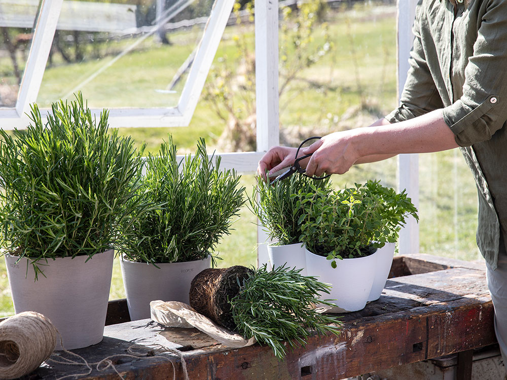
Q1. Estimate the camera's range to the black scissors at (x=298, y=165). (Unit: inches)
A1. 68.9 in

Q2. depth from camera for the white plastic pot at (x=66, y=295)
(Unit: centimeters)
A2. 148.2 cm

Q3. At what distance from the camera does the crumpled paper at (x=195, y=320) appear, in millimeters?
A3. 1540 mm

